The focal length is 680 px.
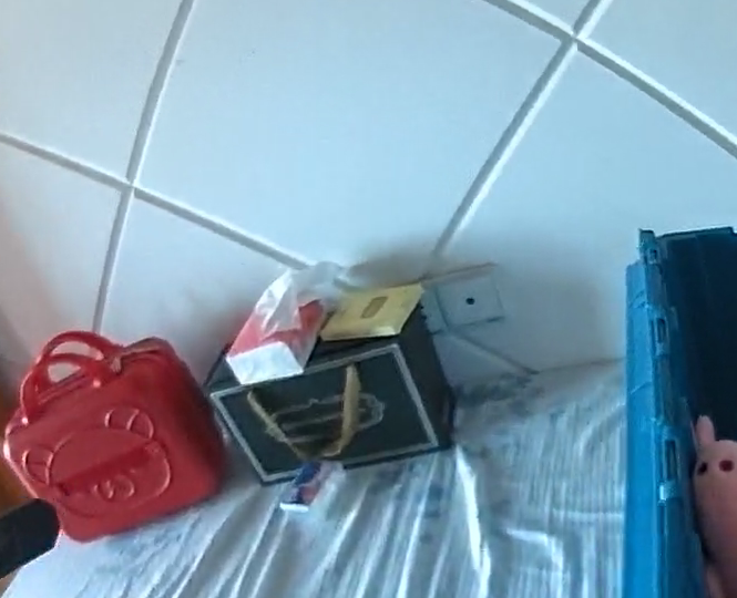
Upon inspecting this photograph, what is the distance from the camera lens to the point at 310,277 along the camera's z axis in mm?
852

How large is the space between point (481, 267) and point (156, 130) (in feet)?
1.513

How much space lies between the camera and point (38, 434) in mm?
872

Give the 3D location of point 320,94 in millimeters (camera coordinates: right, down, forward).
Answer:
(-61, -248, 801)

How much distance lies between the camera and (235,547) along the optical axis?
0.839 m

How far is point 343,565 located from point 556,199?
1.649 feet

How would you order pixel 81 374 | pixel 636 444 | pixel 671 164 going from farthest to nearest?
1. pixel 81 374
2. pixel 671 164
3. pixel 636 444

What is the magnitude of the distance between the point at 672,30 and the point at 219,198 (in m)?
0.590

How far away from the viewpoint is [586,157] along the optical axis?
30.44 inches

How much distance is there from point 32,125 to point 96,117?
11.3 centimetres

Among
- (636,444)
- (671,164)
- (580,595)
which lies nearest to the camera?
(636,444)

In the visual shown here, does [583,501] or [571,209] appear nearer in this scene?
[583,501]

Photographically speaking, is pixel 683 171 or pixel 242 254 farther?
pixel 242 254

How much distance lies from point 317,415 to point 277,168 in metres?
0.317

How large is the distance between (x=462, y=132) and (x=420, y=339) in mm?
260

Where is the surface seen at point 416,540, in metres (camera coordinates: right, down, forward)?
(0.051, 0.270, 0.731)

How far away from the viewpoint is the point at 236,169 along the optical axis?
0.868 m

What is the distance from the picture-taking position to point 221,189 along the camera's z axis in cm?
88.6

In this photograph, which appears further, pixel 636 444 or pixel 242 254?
pixel 242 254

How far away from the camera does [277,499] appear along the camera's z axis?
2.922ft

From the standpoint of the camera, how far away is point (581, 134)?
29.98 inches

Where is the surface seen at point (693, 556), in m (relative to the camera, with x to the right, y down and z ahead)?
(0.150, 0.115, 0.274)

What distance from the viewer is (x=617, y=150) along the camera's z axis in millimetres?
760
